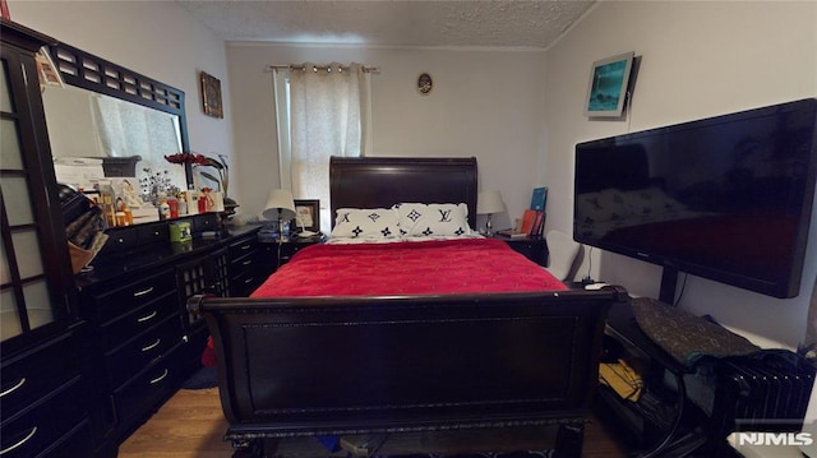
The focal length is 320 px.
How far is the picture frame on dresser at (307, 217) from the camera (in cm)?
343.6
